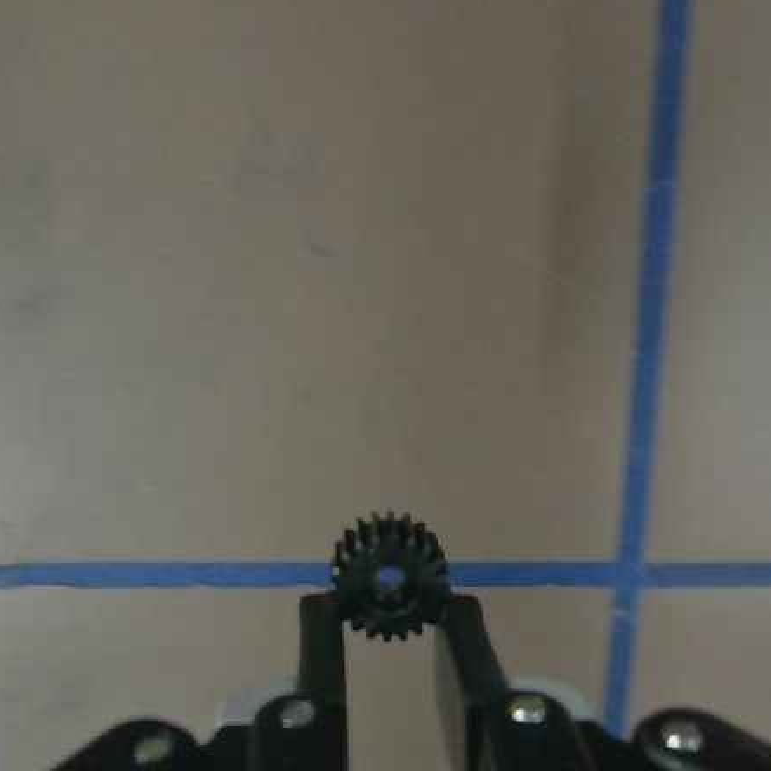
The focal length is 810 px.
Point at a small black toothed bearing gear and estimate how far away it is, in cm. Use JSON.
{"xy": [391, 589], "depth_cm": 14.8}
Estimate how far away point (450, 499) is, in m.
0.28
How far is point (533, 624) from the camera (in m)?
0.29
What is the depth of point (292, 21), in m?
0.24
